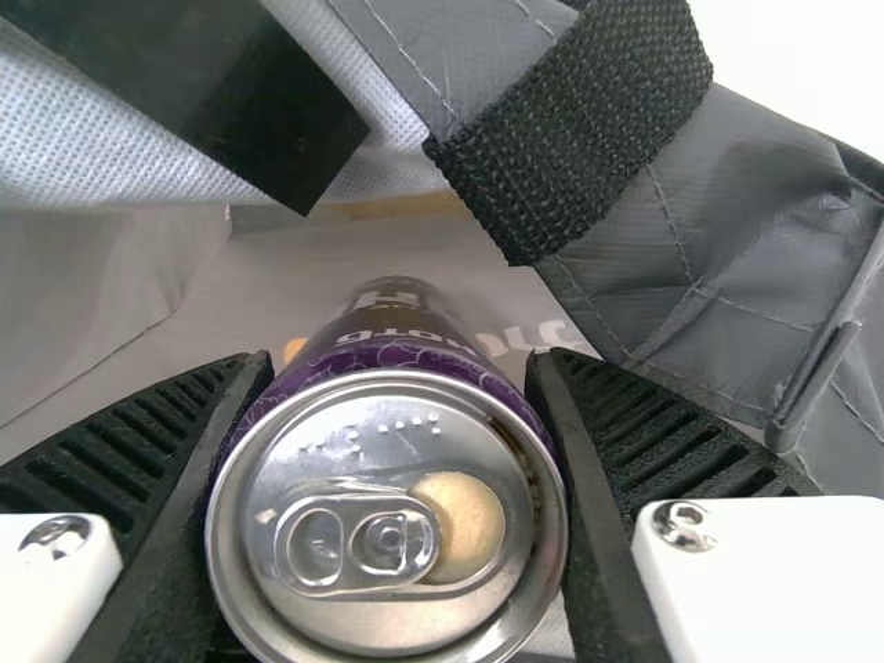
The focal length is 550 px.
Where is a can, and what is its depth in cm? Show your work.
Location: (388, 524)
Opposite edges: (221, 469), (555, 469)
Size in pixels = 555 − 221 = 334 px
Real size ≈ 4.9 cm
Depth = focal length × real size ÷ size in pixels = 550 × 4.9 ÷ 334 = 8.1 cm
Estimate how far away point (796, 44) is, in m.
0.289
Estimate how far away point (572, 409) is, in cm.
9.5
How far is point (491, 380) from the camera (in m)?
0.085
